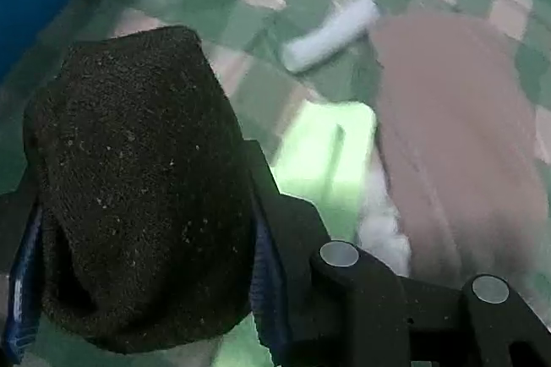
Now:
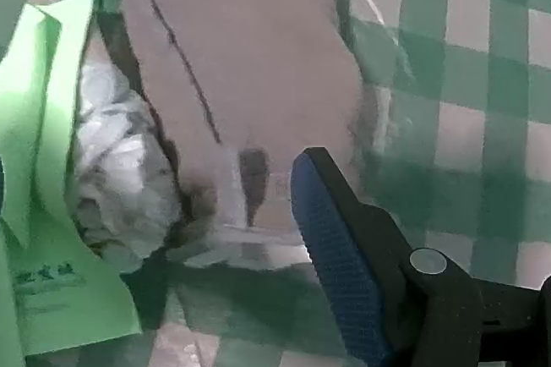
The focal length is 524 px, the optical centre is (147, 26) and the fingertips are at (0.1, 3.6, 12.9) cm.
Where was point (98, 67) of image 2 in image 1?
[376, 174]
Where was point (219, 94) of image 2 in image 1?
[455, 212]
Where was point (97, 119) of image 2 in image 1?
[375, 218]
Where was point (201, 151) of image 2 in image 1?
[435, 255]
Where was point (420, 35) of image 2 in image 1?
out of view
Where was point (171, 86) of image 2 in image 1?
[415, 196]
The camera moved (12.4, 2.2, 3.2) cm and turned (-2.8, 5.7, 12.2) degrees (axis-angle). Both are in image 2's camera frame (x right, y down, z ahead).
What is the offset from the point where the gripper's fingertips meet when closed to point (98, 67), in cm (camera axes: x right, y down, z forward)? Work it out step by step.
Same point in image 1: (376, 174)
Lens distortion: too large to triangulate
Estimated depth ~ 21.8 cm
Right of the camera = (x - centre x) * depth / focal length = (98 - 147) * 21.8 / 524 = -2.0 cm
Down from the camera = (y - centre y) * depth / focal length = (67 - 26) * 21.8 / 524 = 1.7 cm
From the fingertips = (right, down, depth) - fingertips = (-2.0, 1.7, 21.8) - (0.1, 3.6, 12.9) = (-2.1, -1.9, 8.9) cm
Is that point where the fingertips would close? no
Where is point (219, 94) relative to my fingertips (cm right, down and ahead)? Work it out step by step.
Same point in image 1: (455, 212)
Lens distortion: too large to triangulate
Estimated depth ~ 21.6 cm
Right of the camera = (x - centre x) * depth / focal length = (219 - 147) * 21.6 / 524 = 3.0 cm
Down from the camera = (y - centre y) * depth / focal length = (94 - 26) * 21.6 / 524 = 2.8 cm
From the fingertips = (right, down, depth) - fingertips = (3.0, 2.8, 21.6) - (0.1, 3.6, 12.9) = (2.9, -0.8, 8.7) cm
Is that point where the fingertips would close? no
